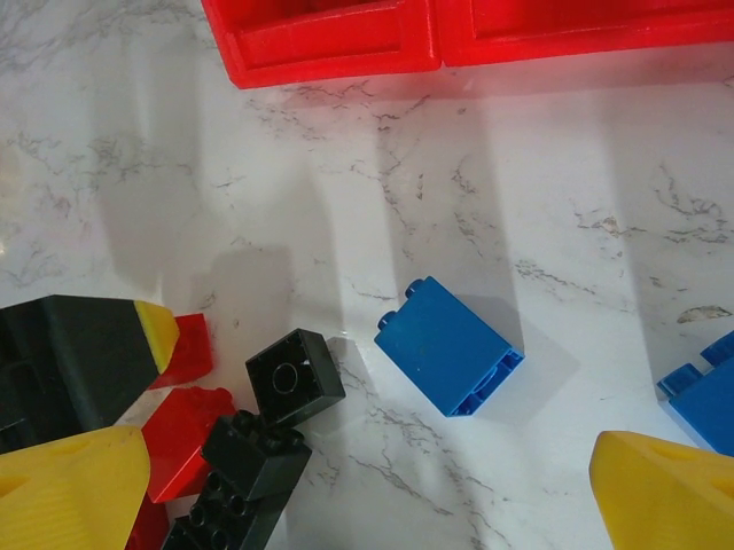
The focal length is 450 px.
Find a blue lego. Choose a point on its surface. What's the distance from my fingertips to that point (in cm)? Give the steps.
Where the fingertips would meet: at (369, 452), depth ≈ 9.3 cm
Blue lego: at (444, 348), depth ≈ 15.2 cm
Ahead = object depth - fingertip depth = 15.2 - 9.3 = 5.9 cm
Right of the fingertips ≈ 2.6 cm
Down from the fingertips ≈ -1.2 cm
Distance = sqrt(ahead^2 + right^2 + down^2) = sqrt(5.9^2 + 2.6^2 + (-1.2)^2) = 6.6 cm
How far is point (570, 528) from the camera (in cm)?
15.0
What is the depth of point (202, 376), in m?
0.240
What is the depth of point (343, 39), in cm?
20.2
